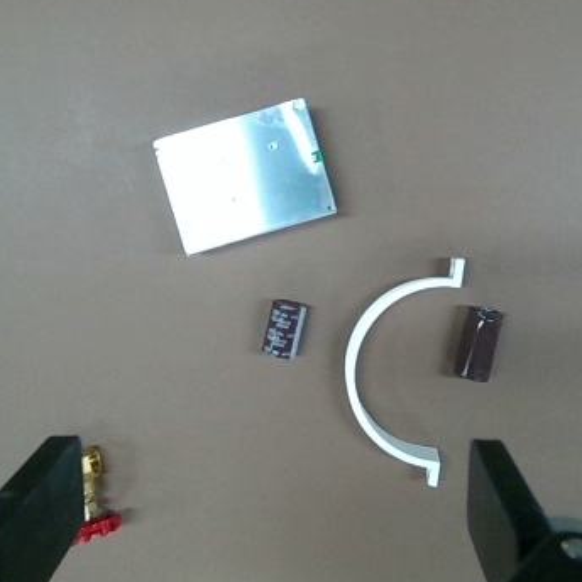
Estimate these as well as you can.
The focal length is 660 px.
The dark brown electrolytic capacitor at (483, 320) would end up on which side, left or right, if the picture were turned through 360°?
right
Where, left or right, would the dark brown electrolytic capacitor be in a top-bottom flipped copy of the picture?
right
